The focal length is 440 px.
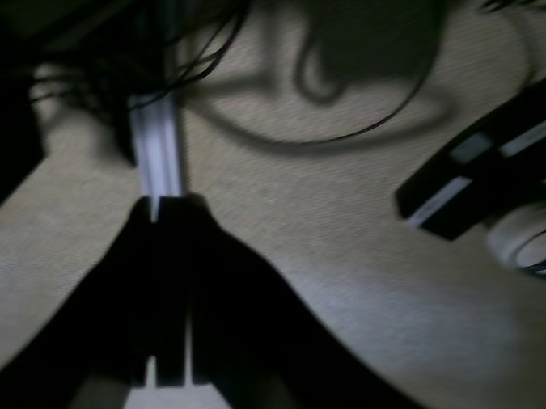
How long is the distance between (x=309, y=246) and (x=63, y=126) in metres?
0.431

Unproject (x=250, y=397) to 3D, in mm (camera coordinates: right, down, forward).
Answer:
(-4, 32, 71)

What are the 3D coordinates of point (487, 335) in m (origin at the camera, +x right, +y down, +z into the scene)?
(0.350, 0.223, 0.821)

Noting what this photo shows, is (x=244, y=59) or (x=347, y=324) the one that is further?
(x=347, y=324)

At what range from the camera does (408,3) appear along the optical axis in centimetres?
56.2

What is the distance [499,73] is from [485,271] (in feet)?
0.987

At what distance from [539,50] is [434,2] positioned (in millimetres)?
135

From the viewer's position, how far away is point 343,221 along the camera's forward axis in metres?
0.717

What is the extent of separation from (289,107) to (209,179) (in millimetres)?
157

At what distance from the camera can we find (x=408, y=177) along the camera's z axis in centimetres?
67.8

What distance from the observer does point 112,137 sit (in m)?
0.649

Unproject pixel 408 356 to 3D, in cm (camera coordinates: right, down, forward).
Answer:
(23.9, 28.0, 86.0)

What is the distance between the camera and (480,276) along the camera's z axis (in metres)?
0.756

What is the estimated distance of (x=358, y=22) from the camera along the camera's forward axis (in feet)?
1.876

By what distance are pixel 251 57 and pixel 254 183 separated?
0.181 meters

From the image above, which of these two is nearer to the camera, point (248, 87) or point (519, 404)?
point (248, 87)

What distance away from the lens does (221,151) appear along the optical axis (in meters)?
0.653

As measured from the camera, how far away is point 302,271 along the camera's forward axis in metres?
0.769

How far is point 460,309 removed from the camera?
31.22 inches

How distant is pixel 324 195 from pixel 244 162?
12.9cm

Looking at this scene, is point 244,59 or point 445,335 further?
point 445,335
